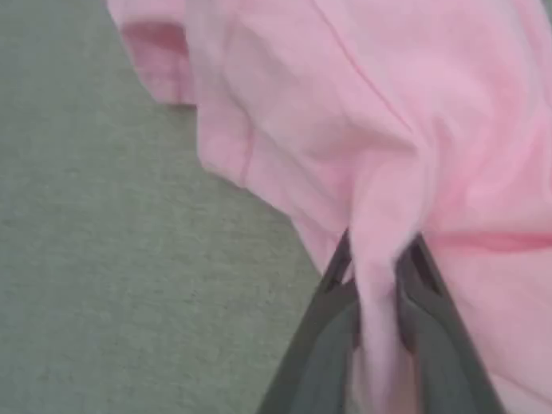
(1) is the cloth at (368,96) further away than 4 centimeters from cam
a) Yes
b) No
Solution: a)
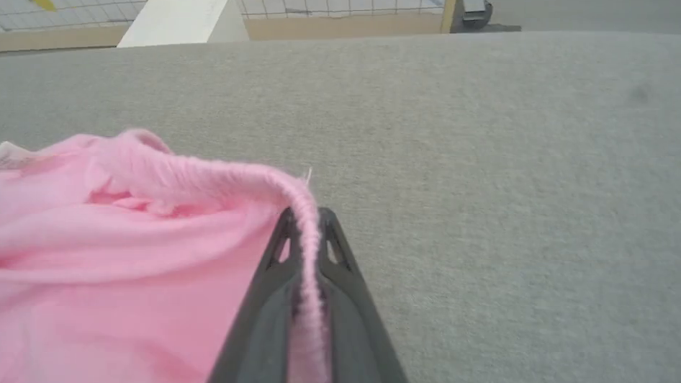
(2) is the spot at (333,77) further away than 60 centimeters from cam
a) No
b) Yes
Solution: a)
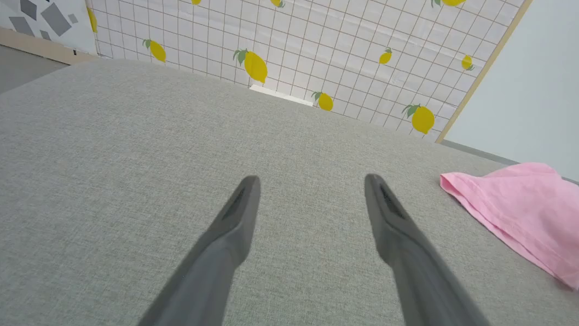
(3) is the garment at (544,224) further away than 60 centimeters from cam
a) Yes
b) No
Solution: b)
